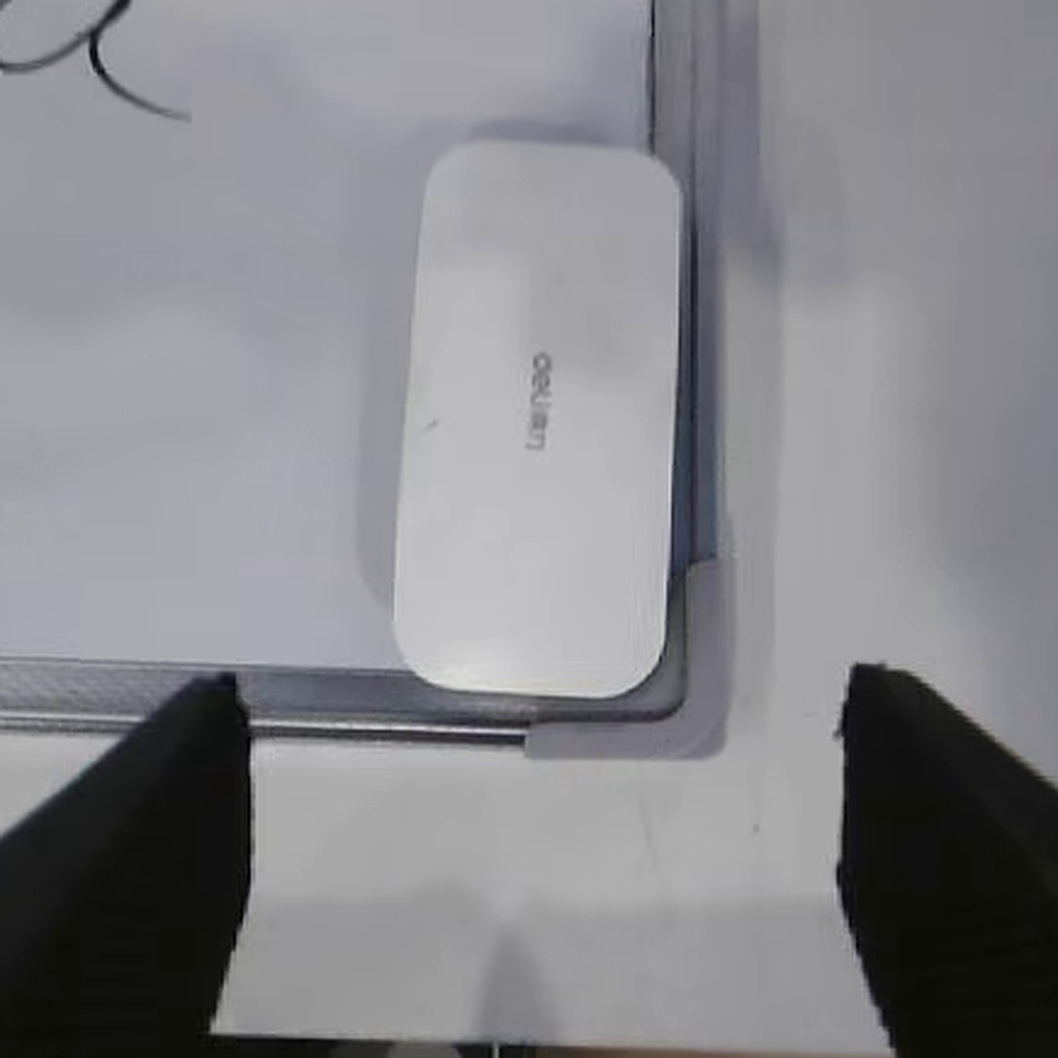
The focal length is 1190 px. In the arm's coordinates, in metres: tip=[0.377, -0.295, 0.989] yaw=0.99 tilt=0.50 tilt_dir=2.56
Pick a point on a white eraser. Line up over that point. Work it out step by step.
White eraser: pixel (533, 529)
Spot straight below the gripper: (531, 663)
Gap right in the picture ≈ 0.001 m
Gap up in the picture ≈ 0.029 m
Picture right, in the arm's axes = (cos(yaw), sin(yaw)) = (cos(0.99), sin(0.99)) = (0.549, 0.836)
Picture up, in the arm's axes = (-sin(yaw), cos(yaw)) = (-0.836, 0.549)
Move = gap right × picture right + gap up × picture up = 0.001 × (0.549, 0.836) + 0.029 × (-0.836, 0.549) = (-0.024, 0.017) m
Target = tip + move = (0.377, -0.295) + (-0.024, 0.017) = (0.353, -0.278) m
Distance to move = √((-0.024)² + 0.017²) = 0.029 m
Lined up already (within 0.02 m)? 0.029 ≥ 0.02, so no
